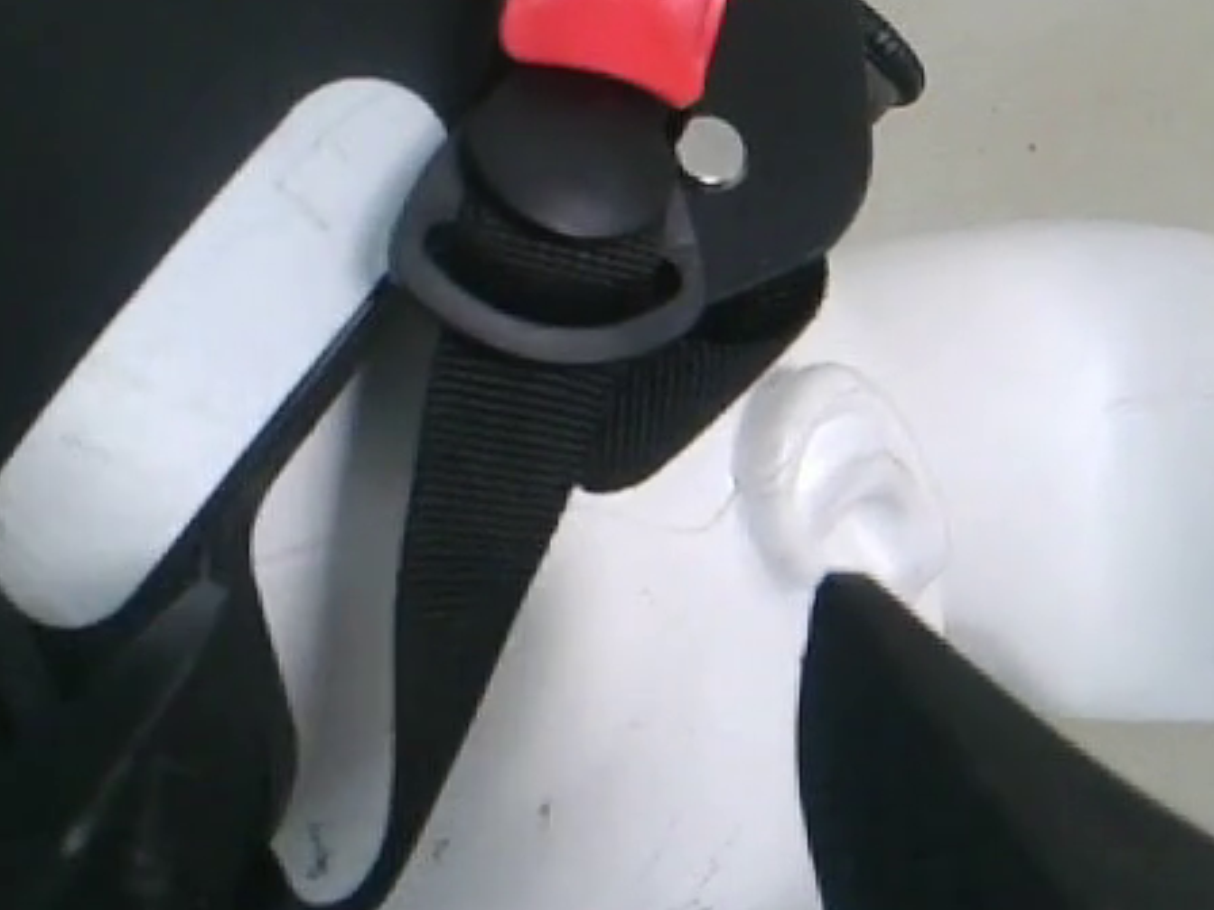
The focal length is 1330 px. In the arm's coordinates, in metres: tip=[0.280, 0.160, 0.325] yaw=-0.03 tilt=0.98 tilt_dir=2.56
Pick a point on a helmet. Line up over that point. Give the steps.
Helmet: at (77, 20)
Where the gripper would land: right of the picture
Offset right in the picture ≈ -0.054 m
Offset up in the picture ≈ 0.067 m
Picture right, in the arm's axes = (cos(yaw), sin(yaw)) = (cos(-0.03), sin(-0.03)) = (1.000, -0.030)
Picture up, in the arm's axes = (-sin(yaw), cos(yaw)) = (0.030, 1.000)
Move = offset right · picture right + offset up · picture up = -0.054 · (1.000, -0.030) + 0.067 · (0.030, 1.000) = (-0.052, 0.069) m
New position = tip + move = (0.280, 0.160) + (-0.052, 0.069) = (0.228, 0.229) m
Length of the move = √((-0.052)² + 0.069²) = 0.086 m
Lined up before the move (within 0.02 m)? 0.086 ≥ 0.02, so no
